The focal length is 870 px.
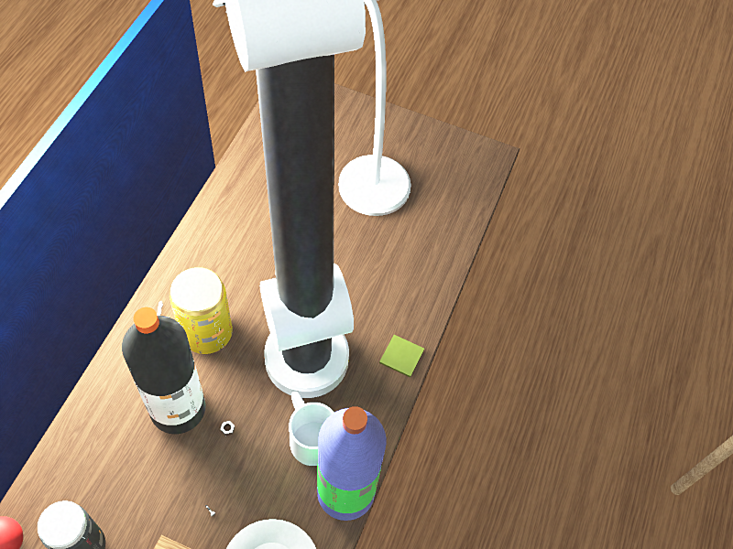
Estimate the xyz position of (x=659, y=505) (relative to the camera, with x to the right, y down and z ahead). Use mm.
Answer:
(706, 558, 2092)

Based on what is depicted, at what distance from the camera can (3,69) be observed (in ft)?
8.752

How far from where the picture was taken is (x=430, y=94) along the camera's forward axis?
2714mm

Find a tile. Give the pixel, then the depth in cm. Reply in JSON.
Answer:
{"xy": [401, 356], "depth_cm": 143.4}

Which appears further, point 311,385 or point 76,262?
point 76,262

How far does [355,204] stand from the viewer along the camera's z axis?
1.570 meters

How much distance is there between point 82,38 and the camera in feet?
9.024

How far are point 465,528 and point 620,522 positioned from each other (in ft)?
1.225

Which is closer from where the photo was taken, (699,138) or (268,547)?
(268,547)

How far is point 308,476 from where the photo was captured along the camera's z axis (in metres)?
1.330

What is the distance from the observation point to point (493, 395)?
7.257 ft

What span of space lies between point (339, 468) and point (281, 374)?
1.008 feet

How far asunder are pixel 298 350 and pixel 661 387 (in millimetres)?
1295

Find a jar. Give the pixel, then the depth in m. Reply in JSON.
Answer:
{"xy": [69, 528], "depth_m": 1.143}

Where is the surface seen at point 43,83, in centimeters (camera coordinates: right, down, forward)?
(-98.7, -58.4, 264.9)

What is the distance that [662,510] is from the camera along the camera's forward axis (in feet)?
6.845

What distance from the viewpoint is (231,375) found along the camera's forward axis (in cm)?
140.6

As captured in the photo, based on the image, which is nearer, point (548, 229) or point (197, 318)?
point (197, 318)

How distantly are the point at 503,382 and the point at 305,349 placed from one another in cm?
104.5

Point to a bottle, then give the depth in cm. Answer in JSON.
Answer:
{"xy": [349, 462], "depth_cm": 108.9}

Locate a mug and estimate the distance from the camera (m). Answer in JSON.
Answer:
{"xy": [306, 429], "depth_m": 1.363}
